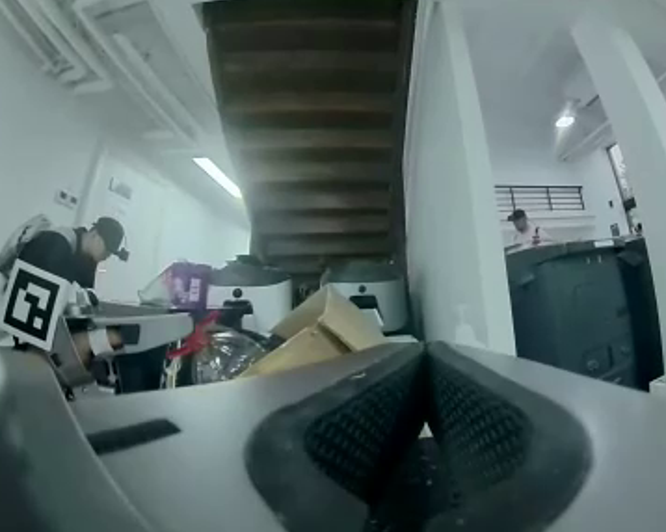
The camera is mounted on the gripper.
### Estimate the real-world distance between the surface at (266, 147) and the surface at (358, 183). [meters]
0.794m.

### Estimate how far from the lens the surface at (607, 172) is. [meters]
4.505m.

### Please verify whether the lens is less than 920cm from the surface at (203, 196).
Yes.

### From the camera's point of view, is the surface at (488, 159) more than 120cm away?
No.

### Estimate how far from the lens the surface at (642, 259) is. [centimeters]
85.2cm.

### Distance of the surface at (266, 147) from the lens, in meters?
2.109m.

